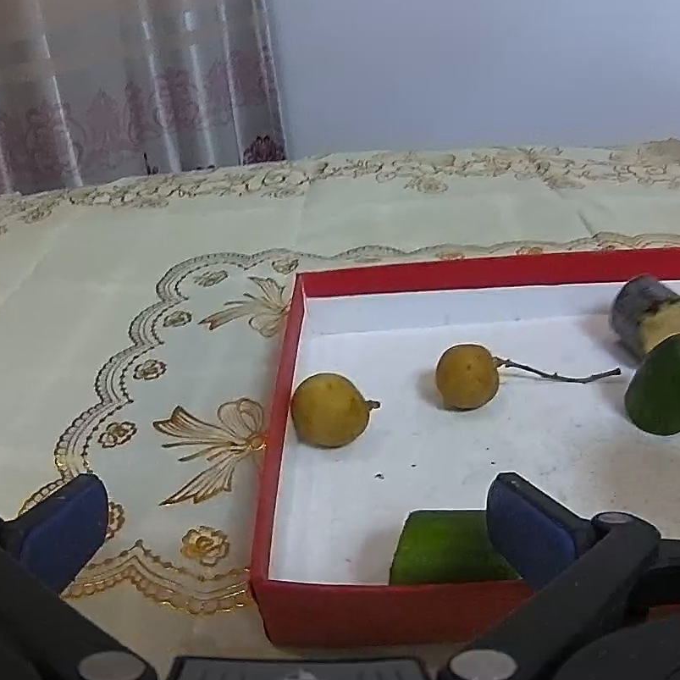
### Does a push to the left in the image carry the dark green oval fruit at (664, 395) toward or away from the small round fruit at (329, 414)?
Toward.

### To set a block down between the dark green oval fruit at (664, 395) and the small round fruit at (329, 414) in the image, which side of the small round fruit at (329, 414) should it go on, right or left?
Right.

